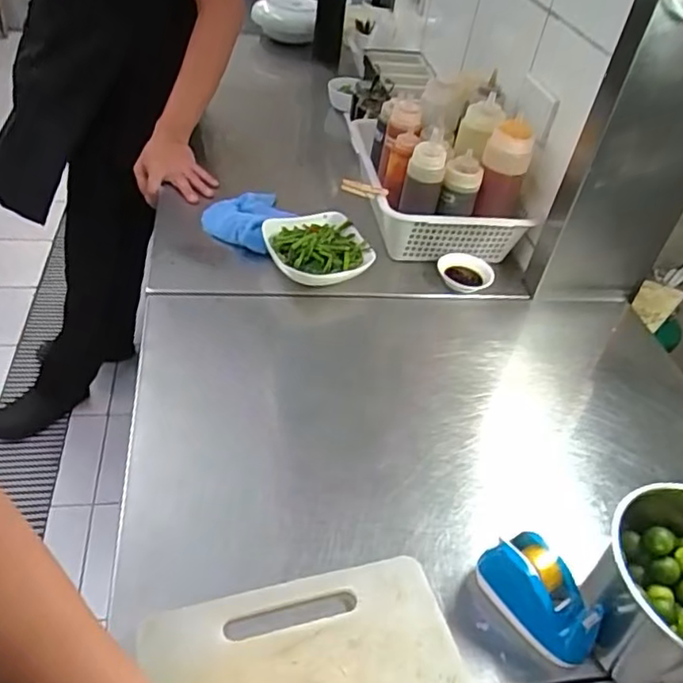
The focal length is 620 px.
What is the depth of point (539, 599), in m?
0.538
